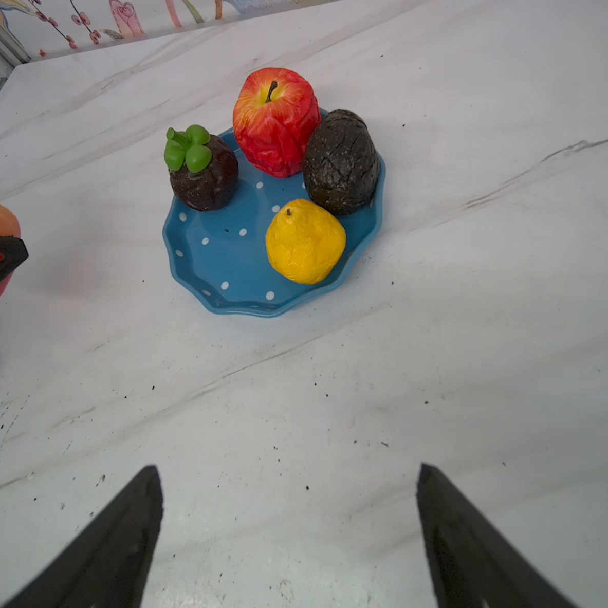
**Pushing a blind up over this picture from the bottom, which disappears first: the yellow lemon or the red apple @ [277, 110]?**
the yellow lemon

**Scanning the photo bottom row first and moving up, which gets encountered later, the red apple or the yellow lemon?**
the red apple

